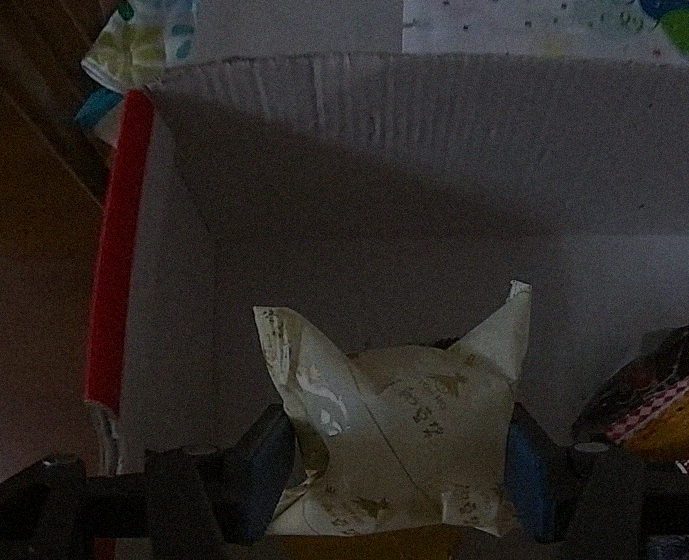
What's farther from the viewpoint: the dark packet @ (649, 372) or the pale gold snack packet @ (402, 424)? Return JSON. {"estimate": "dark packet"}
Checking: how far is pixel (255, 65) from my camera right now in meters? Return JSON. {"estimate_m": 0.170}
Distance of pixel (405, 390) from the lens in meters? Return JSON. {"estimate_m": 0.133}
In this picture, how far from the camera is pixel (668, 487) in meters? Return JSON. {"estimate_m": 0.085}
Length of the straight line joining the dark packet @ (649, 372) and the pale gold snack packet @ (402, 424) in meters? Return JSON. {"estimate_m": 0.115}
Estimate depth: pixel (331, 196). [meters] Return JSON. {"estimate_m": 0.233}
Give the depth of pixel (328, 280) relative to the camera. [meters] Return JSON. {"estimate_m": 0.259}
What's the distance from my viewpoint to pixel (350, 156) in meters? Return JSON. {"estimate_m": 0.210}
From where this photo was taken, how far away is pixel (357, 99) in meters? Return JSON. {"estimate_m": 0.184}
